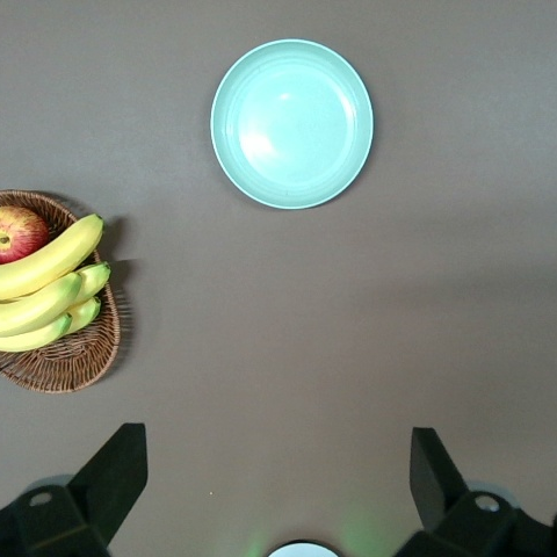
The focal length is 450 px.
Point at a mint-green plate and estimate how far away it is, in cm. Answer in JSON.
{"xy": [293, 115], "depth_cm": 56.5}
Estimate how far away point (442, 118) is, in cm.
56.7
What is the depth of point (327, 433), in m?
0.664
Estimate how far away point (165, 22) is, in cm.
54.5
